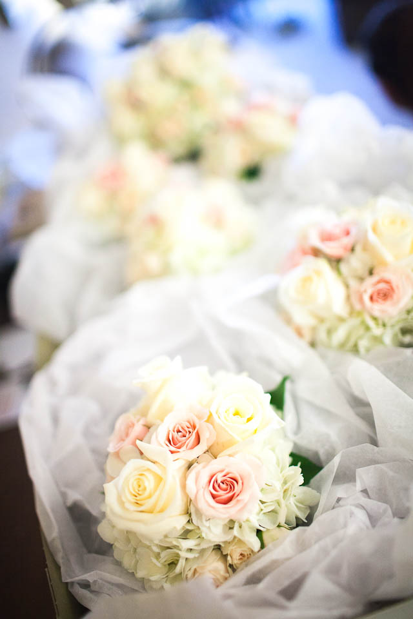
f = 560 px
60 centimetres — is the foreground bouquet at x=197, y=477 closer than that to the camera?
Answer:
Yes.
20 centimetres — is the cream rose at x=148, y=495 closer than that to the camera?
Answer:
No.
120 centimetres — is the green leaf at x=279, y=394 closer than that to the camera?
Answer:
Yes.
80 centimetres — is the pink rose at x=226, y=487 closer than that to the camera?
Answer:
Yes.
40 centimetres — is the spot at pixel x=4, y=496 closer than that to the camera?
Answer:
No.
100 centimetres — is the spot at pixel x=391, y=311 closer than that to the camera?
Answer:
Yes.
